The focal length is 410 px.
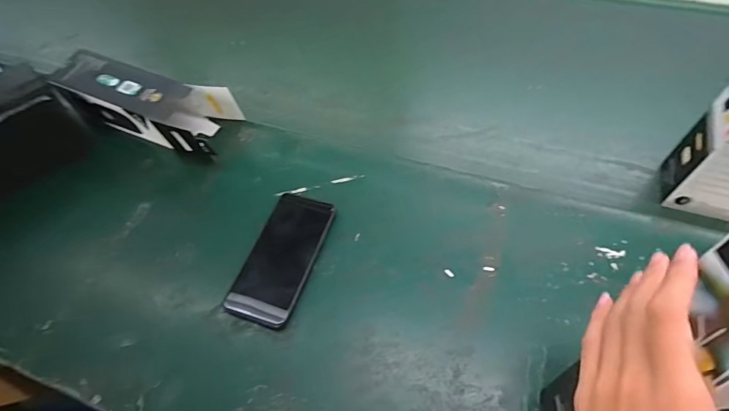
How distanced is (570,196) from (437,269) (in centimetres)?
20.1

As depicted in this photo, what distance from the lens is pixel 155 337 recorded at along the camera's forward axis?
0.444 m

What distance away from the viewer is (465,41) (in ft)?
2.858

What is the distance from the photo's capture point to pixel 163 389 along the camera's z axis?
41.6cm

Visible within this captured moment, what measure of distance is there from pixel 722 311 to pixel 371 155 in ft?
1.355

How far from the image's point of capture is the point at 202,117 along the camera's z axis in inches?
25.77

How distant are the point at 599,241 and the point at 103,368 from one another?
22.34 inches

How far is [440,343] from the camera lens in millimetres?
428

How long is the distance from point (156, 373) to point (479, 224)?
396mm

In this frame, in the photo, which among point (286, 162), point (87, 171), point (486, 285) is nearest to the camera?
point (486, 285)

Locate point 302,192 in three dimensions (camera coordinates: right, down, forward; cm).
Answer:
(-8.3, -1.7, 54.9)

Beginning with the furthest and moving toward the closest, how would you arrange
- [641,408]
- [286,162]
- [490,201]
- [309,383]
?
1. [286,162]
2. [490,201]
3. [309,383]
4. [641,408]

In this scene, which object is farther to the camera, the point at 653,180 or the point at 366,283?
the point at 653,180

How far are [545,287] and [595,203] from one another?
13.7 cm

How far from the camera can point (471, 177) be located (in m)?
0.534

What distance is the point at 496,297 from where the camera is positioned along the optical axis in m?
0.452

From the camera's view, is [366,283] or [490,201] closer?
[366,283]

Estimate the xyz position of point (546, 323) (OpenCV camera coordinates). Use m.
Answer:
(0.193, 0.124, 0.431)

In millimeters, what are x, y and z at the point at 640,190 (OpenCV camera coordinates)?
(354, -19, 523)

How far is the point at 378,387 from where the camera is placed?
405 mm

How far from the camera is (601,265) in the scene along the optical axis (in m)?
0.464

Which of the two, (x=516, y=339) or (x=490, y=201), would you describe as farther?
(x=490, y=201)

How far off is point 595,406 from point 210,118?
2.017 feet
